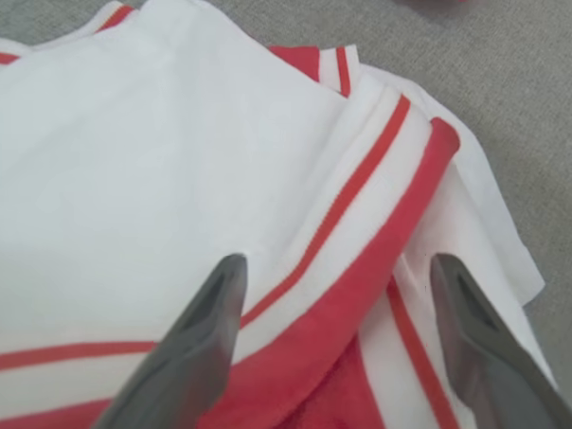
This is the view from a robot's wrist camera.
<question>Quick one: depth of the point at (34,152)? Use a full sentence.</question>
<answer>The point at (34,152) sits 14.3 cm from the camera.</answer>
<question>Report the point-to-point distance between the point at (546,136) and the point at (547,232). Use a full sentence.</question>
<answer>From the point at (546,136) to the point at (547,232) it is 5.4 cm.</answer>
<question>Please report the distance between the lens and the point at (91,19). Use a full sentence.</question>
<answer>From the viewpoint of this photo, the point at (91,19) is 20.4 cm away.</answer>
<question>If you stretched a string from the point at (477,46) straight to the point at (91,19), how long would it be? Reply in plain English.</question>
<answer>Straight-line distance, the point at (477,46) to the point at (91,19): 18.7 cm.</answer>
